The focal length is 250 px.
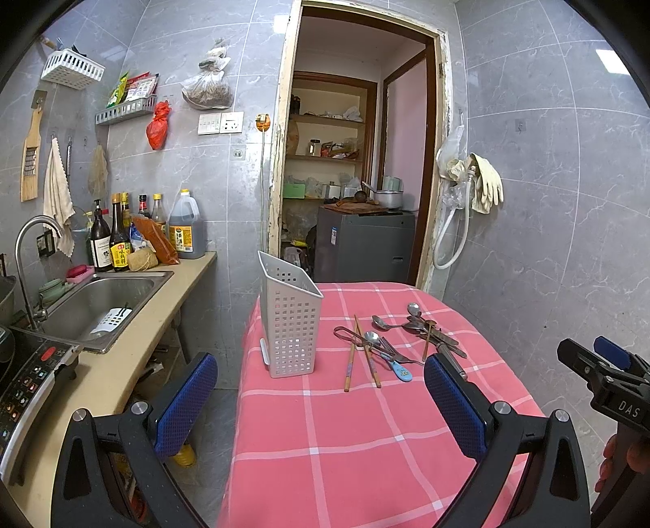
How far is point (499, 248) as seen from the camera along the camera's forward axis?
786 mm

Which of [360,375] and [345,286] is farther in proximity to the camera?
[345,286]

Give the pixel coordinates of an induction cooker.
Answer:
[24, 382]

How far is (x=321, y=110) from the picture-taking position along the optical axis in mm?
1897

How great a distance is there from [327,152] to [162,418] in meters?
2.31

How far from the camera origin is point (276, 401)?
1.021ft

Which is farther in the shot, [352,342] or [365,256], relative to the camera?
[365,256]

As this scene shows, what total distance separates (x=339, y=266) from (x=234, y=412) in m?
0.97

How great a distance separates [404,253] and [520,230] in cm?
84.1

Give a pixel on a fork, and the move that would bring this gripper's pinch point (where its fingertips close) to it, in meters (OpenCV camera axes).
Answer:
(392, 351), offset (0.129, 0.089, 0.296)

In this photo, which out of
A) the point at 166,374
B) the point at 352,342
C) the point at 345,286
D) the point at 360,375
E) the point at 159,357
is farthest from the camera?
the point at 159,357

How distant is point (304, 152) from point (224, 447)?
7.381 ft

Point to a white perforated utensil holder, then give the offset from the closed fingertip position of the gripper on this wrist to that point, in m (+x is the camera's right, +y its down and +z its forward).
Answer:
[289, 325], offset (-0.041, 0.022, 0.198)

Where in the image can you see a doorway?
[358,183]

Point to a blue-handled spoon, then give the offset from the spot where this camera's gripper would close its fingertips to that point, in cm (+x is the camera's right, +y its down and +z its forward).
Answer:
[400, 371], offset (12.7, 10.6, 23.8)

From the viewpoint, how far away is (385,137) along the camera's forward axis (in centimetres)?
180.2

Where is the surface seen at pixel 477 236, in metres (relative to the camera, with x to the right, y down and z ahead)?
(0.670, -0.200, 0.906)

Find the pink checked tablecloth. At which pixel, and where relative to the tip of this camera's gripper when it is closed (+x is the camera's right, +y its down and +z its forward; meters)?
(345, 447), offset (0.028, 0.152, 0.109)

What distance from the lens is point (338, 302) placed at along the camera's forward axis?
58.8 cm

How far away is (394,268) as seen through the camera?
4.956ft

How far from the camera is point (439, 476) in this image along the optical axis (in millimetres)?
189

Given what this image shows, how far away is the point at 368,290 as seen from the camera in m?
0.64

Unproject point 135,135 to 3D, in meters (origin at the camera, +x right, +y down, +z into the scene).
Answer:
(-0.740, -0.590, 0.656)
